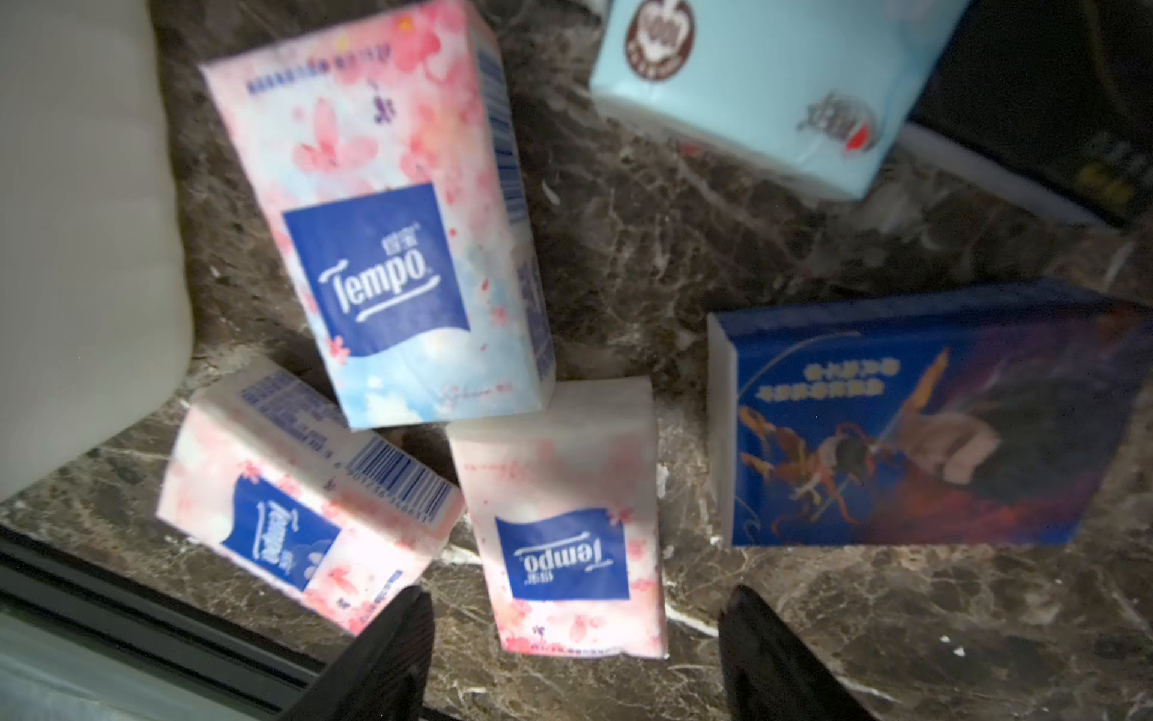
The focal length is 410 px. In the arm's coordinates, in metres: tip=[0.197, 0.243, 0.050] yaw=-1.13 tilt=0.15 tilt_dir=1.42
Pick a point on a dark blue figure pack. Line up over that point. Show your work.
Dark blue figure pack: at (923, 423)
Going straight down, the gripper lands at: (578, 554)
Error right in the picture ≈ 0.070 m
Error up in the picture ≈ 0.042 m
Picture right, in the arm's axes = (cos(yaw), sin(yaw)) = (cos(-1.13), sin(-1.13)) = (0.427, -0.904)
Picture up, in the arm's axes = (-sin(yaw), cos(yaw)) = (0.904, 0.427)
Move = error right * picture right + error up * picture up = 0.070 * (0.427, -0.904) + 0.042 * (0.904, 0.427) = (0.068, -0.045) m
New position = tip + move = (0.197, 0.243) + (0.068, -0.045) = (0.265, 0.198) m
Distance to move = sqrt(0.068^2 + (-0.045)^2) = 0.082 m
Lined up before the move (within 0.02 m)? 0.082 >= 0.02, so no
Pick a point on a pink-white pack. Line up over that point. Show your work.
Pink-white pack: at (561, 518)
Going straight down, the gripper lands at: (578, 554)
Error right in the picture ≈ -0.005 m
Error up in the picture ≈ 0.011 m
Picture right, in the arm's axes = (cos(yaw), sin(yaw)) = (cos(-1.13), sin(-1.13)) = (0.427, -0.904)
Picture up, in the arm's axes = (-sin(yaw), cos(yaw)) = (0.904, 0.427)
Move = error right * picture right + error up * picture up = -0.005 * (0.427, -0.904) + 0.011 * (0.904, 0.427) = (0.008, 0.009) m
New position = tip + move = (0.197, 0.243) + (0.008, 0.009) = (0.205, 0.252) m
Distance to move = sqrt(0.008^2 + 0.009^2) = 0.012 m
Lined up before the move (within 0.02 m)? 0.012 < 0.02, so yes
